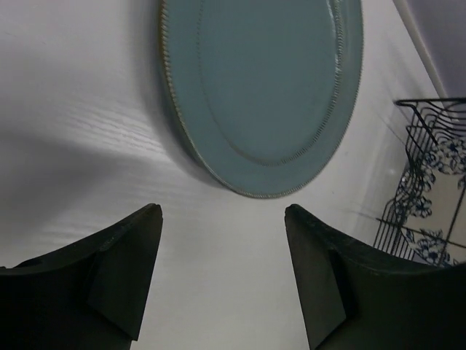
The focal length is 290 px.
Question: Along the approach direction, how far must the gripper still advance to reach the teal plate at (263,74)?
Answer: It's 4.5 inches.

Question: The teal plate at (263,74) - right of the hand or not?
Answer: Yep

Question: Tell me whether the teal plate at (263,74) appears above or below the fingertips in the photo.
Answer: In the photo, the teal plate at (263,74) is above the fingertips.

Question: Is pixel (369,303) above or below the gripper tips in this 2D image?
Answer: Pixel (369,303) appears below the gripper tips in the 2D image.

